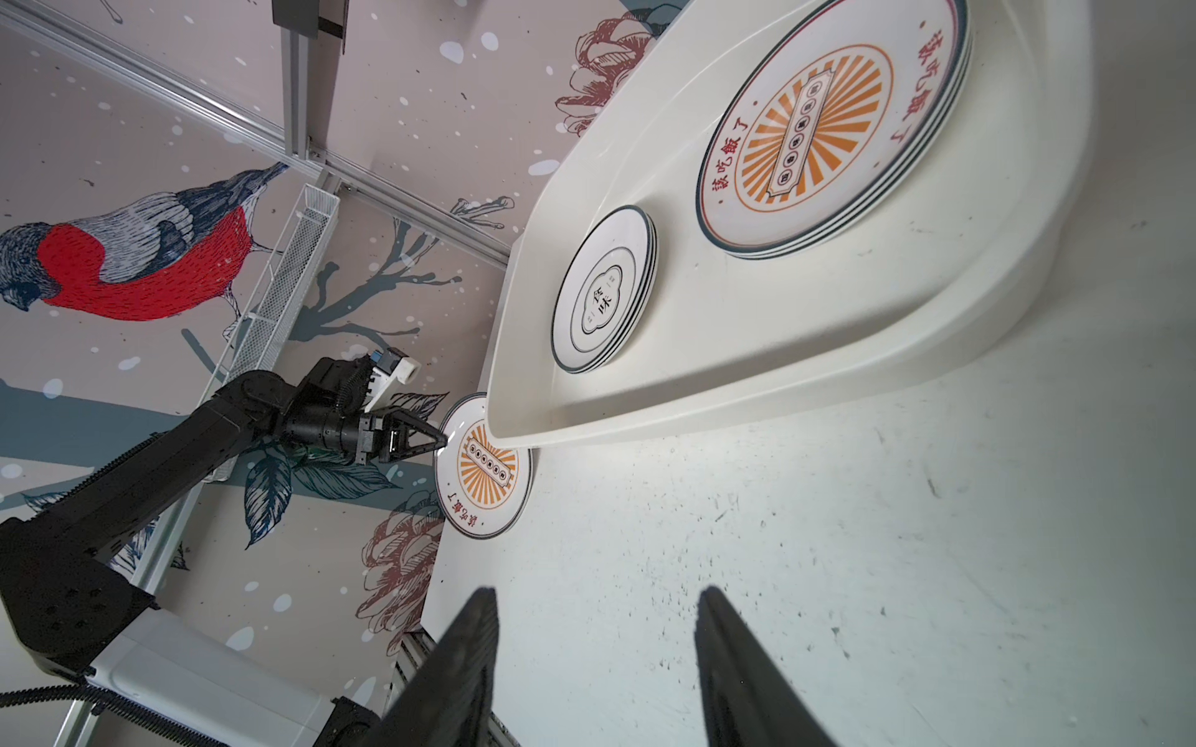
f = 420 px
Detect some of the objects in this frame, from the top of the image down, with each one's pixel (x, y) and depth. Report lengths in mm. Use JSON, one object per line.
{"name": "small white plate", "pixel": [843, 108], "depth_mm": 275}
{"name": "white plastic tub", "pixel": [944, 265], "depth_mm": 212}
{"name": "small white plate", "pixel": [607, 279], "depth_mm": 472}
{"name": "small white plate", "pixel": [483, 487], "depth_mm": 573}

